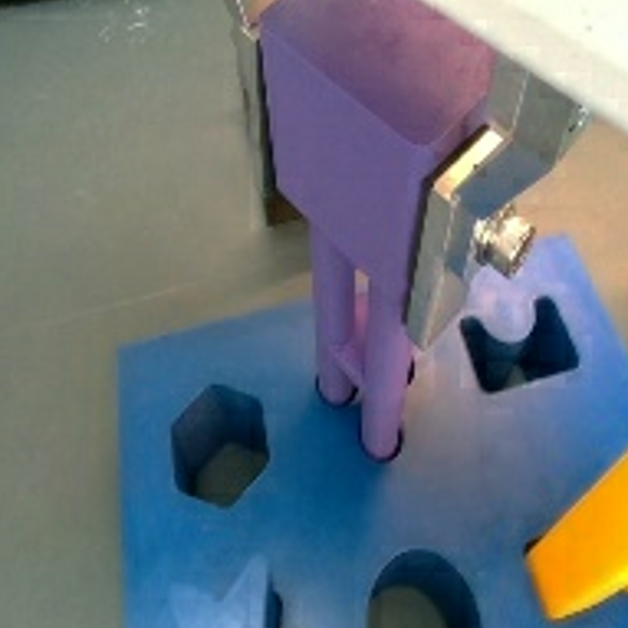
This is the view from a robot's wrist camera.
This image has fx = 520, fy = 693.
Input: Depth to pixel (156, 626), please. Reply in plain English.
Output: I'd estimate 185 mm.
Input: From the viewpoint of this shot, is pixel (383, 531) under 400 mm away? True or false?
Output: true
Input: What is the depth separation between pixel (310, 64) and pixel (139, 162), the farther of the two? Reply in plain English.
Output: Pixel (139, 162) is 233 mm farther back.
Input: Pixel (290, 544) and pixel (531, 90): which one is nearer to the camera? Reply in plain English.
Output: Going with pixel (531, 90).
Input: Please estimate how far pixel (290, 544) lies from pixel (383, 531). Reply in plain English.
Output: approx 36 mm
